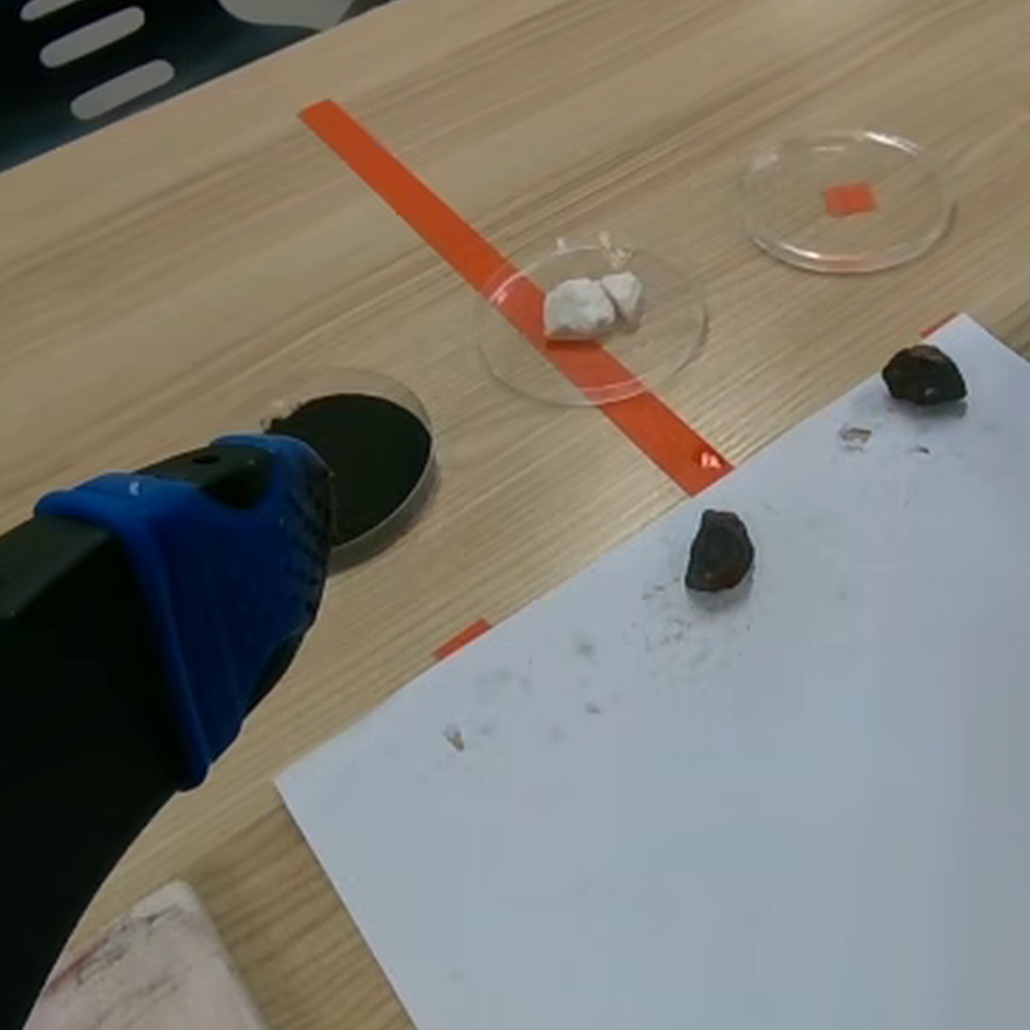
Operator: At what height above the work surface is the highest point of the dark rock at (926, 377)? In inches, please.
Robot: 0.7 inches
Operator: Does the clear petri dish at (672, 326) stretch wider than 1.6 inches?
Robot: yes
